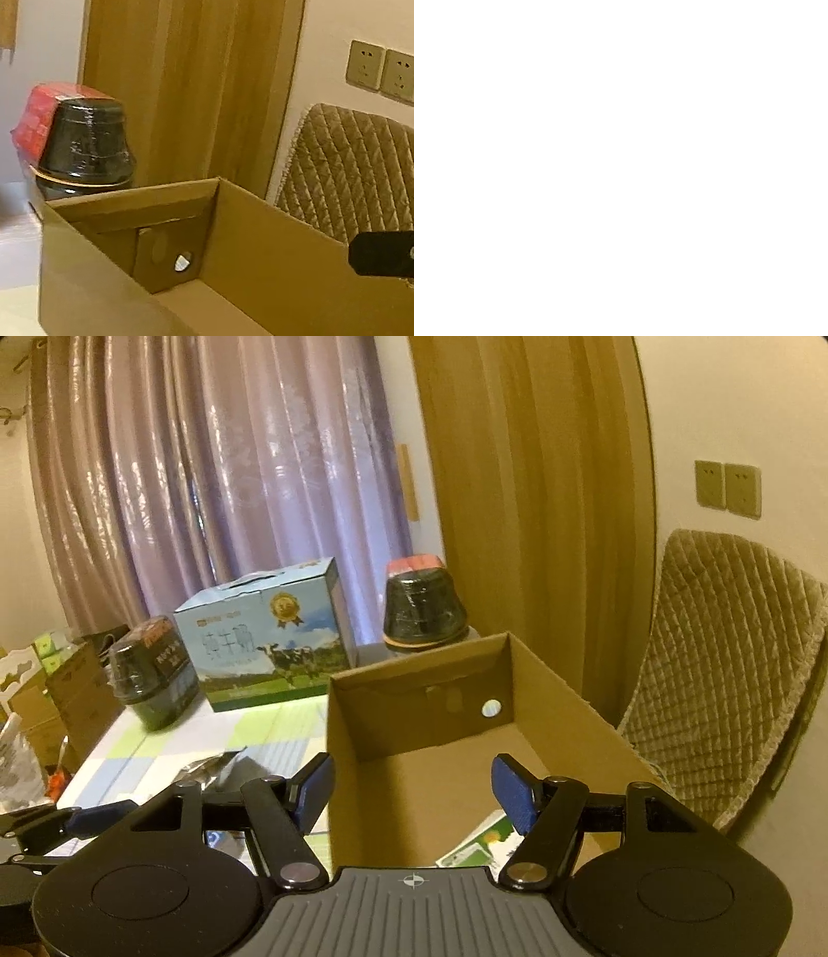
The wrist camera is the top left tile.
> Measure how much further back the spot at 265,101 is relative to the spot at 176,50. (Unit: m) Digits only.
0.194
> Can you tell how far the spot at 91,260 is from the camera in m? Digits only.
0.323
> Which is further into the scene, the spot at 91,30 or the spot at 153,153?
spot at 153,153
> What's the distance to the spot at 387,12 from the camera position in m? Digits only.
0.856
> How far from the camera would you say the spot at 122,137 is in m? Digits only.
0.573
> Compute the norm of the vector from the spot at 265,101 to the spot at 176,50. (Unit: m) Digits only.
0.270
